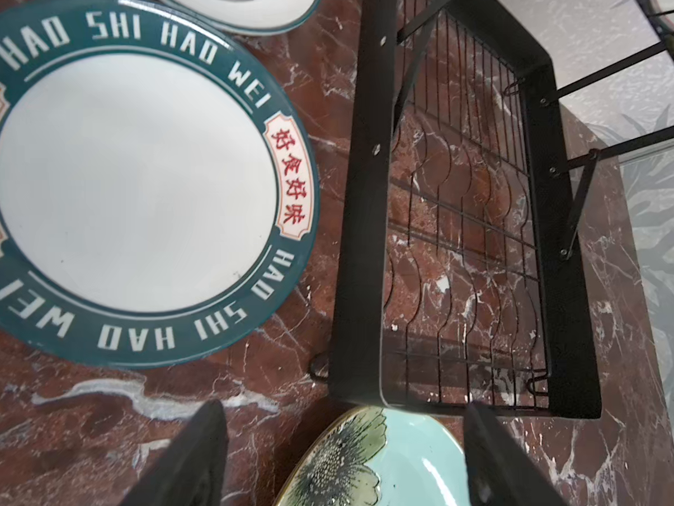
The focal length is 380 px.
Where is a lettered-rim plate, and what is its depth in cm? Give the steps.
Pixel: (128, 185)
Endpoints: (52, 354), (171, 8)
Size in the image = √((171 − 52)² + (354 − 8)²) = 366 px
Physical size ≈ 19.3 cm
Distance from the camera = focal length × physical size / size in the image = 380 × 19.3 / 366 = 20.0 cm
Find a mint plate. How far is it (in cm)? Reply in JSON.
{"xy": [373, 479], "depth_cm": 25.9}
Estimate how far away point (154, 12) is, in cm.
23.2
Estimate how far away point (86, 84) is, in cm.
21.0
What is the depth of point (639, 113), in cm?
74.4
